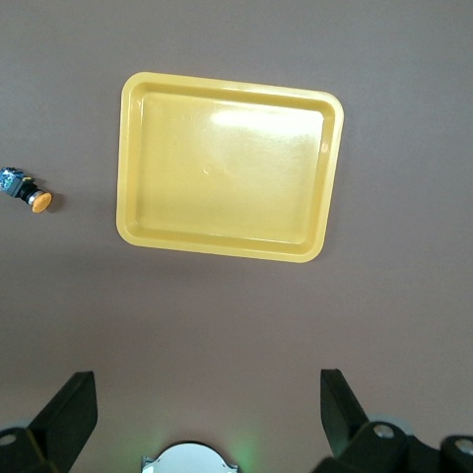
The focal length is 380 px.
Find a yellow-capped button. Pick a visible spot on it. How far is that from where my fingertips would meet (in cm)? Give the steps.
Where the fingertips would meet: pixel (208, 376), depth: about 16.4 cm
Yellow-capped button: pixel (23, 190), depth: about 59.8 cm
Ahead = object depth - fingertip depth = 59.8 - 16.4 = 43.4 cm
Right of the fingertips: about -32.2 cm
Down from the fingertips: about -13.5 cm
Straight-line distance = sqrt(ahead^2 + right^2 + down^2) = sqrt(43.4^2 + (-32.2)^2 + (-13.5)^2) = 55.7 cm
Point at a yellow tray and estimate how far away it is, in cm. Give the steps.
Pixel: (232, 87)
Edge pixels: (118, 156), (334, 179)
Span in pixels = sqrt((334 - 118)^2 + (179 - 156)^2) = 217 px
Actual span: about 33.3 cm
Depth = focal length * actual span / span in pixels = 380 * 33.3 / 217 = 58.3 cm
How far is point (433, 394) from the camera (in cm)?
69.8
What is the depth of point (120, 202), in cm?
60.3
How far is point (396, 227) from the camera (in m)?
0.629
